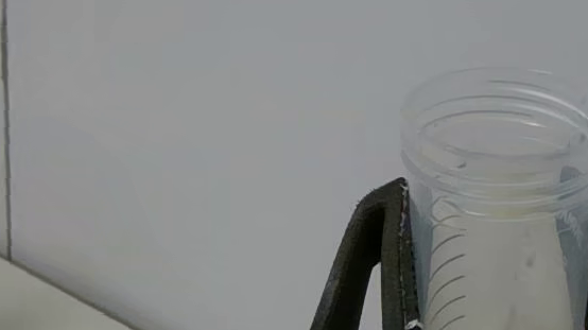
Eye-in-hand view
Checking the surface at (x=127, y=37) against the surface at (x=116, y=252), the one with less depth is the surface at (x=127, y=37).
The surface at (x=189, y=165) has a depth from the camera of forty-nine centimetres.
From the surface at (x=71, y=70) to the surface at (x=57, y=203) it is eleven centimetres.
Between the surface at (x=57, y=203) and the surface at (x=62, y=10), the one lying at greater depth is the surface at (x=57, y=203).
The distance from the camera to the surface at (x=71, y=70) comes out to fifty-one centimetres.
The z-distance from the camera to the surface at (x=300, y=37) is forty-one centimetres.
